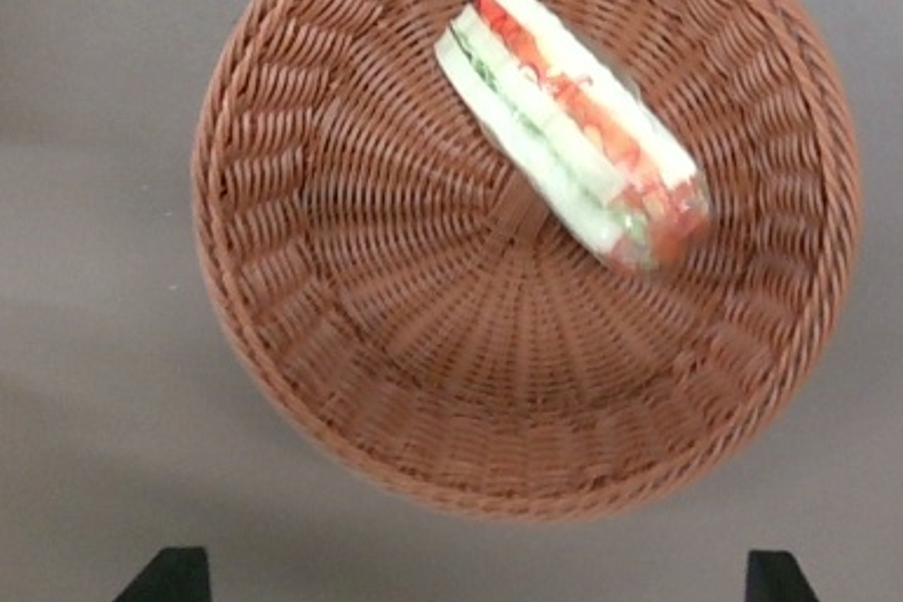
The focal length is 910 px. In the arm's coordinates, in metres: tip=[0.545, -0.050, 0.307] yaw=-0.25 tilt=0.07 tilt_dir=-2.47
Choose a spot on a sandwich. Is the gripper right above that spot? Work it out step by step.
Sandwich: pixel (571, 120)
Spot straight below the gripper: (549, 250)
Error right in the picture ≈ 0.013 m
Error up in the picture ≈ 0.067 m
Picture right, in the arm's axes = (cos(yaw), sin(yaw)) = (cos(-0.25), sin(-0.25)) = (0.969, -0.247)
Picture up, in the arm's axes = (-sin(yaw), cos(yaw)) = (0.247, 0.969)
Move = error right * picture right + error up * picture up = 0.013 * (0.969, -0.247) + 0.067 * (0.247, 0.969) = (0.029, 0.062) m
Goal = tip + move = (0.545, -0.050) + (0.029, 0.062) = (0.574, 0.012) m
Distance to move = sqrt(0.029^2 + 0.062^2) = 0.068 m
Lined up (within 0.02 m)? 0.068 >= 0.02, so no
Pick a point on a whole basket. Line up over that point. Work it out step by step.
Whole basket: pixel (360, 286)
Spot straight below the gripper: (549, 250)
Error right in the picture ≈ -0.094 m
Error up in the picture ≈ -0.020 m
Picture right, in the arm's axes = (cos(yaw), sin(yaw)) = (cos(-0.25), sin(-0.25)) = (0.969, -0.247)
Picture up, in the arm's axes = (-sin(yaw), cos(yaw)) = (0.247, 0.969)
Move = error right * picture right + error up * picture up = -0.094 * (0.969, -0.247) + (-0.020) * (0.247, 0.969) = (-0.096, 0.004) m
Goal = tip + move = (0.545, -0.050) + (-0.096, 0.004) = (0.449, -0.046) m
Distance to move = sqrt((-0.096)^2 + 0.004^2) = 0.096 m
Lined up before the move (within 0.02 m)? 0.096 >= 0.02, so no
